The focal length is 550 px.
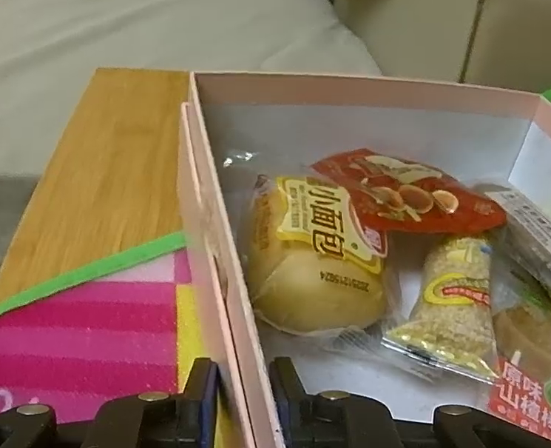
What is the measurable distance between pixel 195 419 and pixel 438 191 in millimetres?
176

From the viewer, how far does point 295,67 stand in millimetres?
583

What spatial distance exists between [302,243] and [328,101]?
0.258 feet

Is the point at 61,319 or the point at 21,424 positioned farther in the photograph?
the point at 61,319

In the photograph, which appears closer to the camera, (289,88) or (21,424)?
(21,424)

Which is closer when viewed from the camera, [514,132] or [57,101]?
[514,132]

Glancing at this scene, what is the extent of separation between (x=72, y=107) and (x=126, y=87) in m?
0.130

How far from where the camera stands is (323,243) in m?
0.196

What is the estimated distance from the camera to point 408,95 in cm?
25.4

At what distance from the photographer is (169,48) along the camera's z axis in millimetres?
574

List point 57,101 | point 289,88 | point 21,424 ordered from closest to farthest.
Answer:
point 21,424 → point 289,88 → point 57,101

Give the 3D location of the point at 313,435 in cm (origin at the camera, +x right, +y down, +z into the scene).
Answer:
(0.7, 3.7, 9.3)

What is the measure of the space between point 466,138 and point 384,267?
0.111 meters

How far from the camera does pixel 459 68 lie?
1.399 ft

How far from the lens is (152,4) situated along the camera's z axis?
676mm

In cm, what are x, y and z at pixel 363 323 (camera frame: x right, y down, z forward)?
(3.1, 3.5, 19.3)

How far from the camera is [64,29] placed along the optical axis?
58.4 centimetres

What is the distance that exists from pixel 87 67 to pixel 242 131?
357mm

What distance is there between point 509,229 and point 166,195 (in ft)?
0.550

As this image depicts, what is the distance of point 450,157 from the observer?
0.278 m

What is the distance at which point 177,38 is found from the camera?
0.598 metres

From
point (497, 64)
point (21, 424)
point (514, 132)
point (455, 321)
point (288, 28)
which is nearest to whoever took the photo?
point (21, 424)

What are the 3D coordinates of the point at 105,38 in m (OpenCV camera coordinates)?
(-0.189, -0.211, 0.579)
